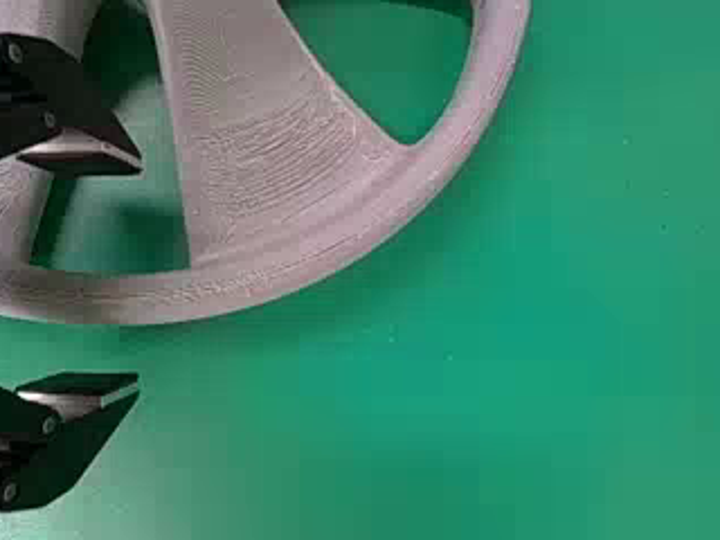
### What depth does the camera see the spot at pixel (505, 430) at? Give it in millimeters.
250 mm

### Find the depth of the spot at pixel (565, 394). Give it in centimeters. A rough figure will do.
25 cm

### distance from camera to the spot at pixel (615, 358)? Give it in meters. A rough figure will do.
0.26 m

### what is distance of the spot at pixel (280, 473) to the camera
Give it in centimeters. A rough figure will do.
24 cm

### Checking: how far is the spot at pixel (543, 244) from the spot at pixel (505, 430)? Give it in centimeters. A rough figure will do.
10 cm

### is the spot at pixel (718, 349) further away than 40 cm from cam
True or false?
false

